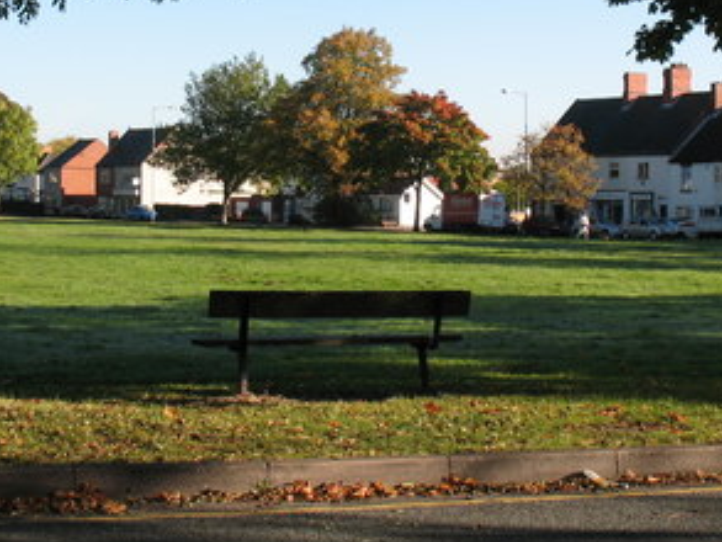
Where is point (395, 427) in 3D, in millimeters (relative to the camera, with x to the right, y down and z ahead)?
(248, 1122, 10085)

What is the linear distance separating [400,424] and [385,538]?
315 cm

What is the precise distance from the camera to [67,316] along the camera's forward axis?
19.7m

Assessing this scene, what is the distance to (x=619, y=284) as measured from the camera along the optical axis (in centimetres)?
2952

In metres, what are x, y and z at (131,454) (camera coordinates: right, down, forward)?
(-1.44, 1.15, 8.78)

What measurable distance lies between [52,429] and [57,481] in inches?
66.6

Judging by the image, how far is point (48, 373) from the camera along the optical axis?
43.1 feet

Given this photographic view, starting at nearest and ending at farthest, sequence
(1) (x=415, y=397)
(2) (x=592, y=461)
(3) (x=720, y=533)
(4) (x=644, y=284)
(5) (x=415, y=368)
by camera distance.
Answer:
(3) (x=720, y=533)
(2) (x=592, y=461)
(1) (x=415, y=397)
(5) (x=415, y=368)
(4) (x=644, y=284)

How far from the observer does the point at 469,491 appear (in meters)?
8.48

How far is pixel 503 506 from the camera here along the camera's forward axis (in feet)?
26.1

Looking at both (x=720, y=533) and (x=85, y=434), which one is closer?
(x=720, y=533)

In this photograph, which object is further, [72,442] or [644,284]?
[644,284]

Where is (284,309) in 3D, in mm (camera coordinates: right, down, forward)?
(-632, 311, 11443)

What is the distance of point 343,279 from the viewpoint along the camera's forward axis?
28114 millimetres

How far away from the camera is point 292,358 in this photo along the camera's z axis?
14900 mm

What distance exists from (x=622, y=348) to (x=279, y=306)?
6237mm

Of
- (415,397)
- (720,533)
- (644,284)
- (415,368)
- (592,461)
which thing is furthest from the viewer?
(644,284)

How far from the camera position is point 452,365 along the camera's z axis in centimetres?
1422

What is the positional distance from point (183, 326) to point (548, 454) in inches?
411

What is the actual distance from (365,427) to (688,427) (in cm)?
239

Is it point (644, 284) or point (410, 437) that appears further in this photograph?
point (644, 284)

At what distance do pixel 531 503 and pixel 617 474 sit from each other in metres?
1.08

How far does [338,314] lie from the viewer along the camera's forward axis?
38.1 feet
